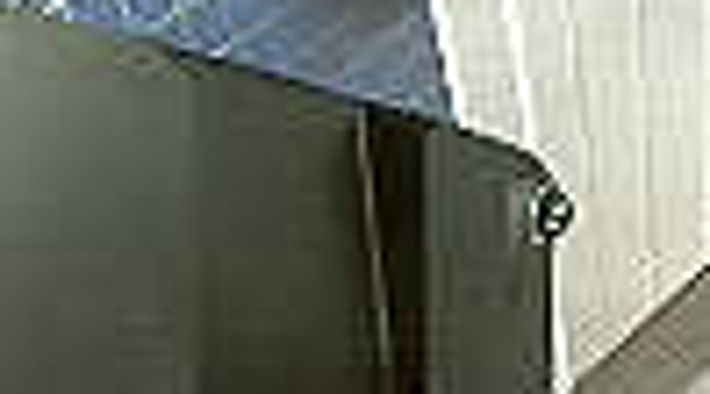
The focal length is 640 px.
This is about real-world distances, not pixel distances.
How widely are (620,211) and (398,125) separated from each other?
2.358 ft

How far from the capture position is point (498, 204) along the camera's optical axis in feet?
1.666

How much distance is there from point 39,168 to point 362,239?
0.254 meters

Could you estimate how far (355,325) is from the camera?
42.0 centimetres

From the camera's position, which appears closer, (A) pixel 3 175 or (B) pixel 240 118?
(A) pixel 3 175

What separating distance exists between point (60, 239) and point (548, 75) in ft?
2.990

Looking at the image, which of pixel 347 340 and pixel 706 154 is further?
pixel 706 154

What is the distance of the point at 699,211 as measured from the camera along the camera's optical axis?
3.220ft

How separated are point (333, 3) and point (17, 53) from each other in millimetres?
610

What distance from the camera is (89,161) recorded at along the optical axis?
228 mm

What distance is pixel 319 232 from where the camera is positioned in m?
0.401

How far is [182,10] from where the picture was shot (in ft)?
2.013

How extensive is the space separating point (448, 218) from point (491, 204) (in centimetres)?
6.5

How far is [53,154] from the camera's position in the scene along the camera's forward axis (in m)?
0.218

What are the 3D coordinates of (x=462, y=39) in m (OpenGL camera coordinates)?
(0.165, 0.243, -1.044)

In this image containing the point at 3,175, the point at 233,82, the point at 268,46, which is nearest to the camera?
the point at 3,175

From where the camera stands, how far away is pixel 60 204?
21.9cm

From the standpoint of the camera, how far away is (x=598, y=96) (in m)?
0.988

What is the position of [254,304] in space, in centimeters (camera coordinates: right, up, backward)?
(-5.6, -6.0, -35.0)

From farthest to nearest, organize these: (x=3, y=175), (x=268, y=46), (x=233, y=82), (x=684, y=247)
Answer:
(x=684, y=247)
(x=268, y=46)
(x=233, y=82)
(x=3, y=175)

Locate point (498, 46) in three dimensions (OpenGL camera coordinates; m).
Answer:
(0.216, 0.227, -1.026)

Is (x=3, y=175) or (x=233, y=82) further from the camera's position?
(x=233, y=82)

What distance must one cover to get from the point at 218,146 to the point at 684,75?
2.540 feet
